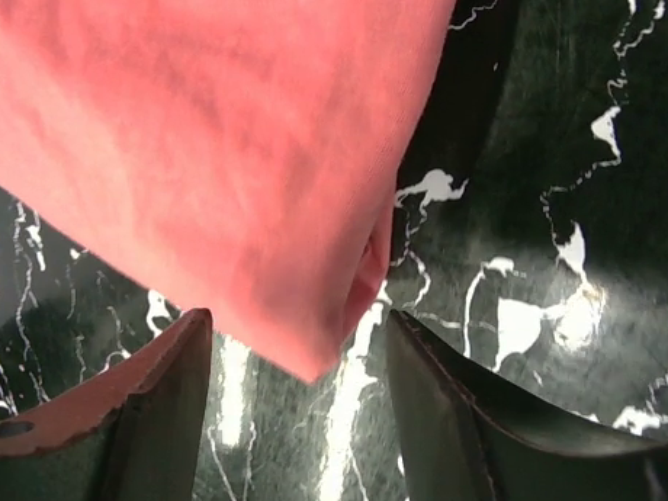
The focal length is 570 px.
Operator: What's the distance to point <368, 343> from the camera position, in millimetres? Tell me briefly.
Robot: 205 mm.
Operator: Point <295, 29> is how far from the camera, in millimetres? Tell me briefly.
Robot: 146 mm or so.
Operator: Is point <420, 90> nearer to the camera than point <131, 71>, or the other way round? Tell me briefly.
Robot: It looks like point <420, 90> is nearer.
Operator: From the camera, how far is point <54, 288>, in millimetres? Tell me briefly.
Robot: Approximately 297 mm.
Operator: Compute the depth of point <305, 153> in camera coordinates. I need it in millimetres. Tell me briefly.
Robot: Depth: 153 mm.
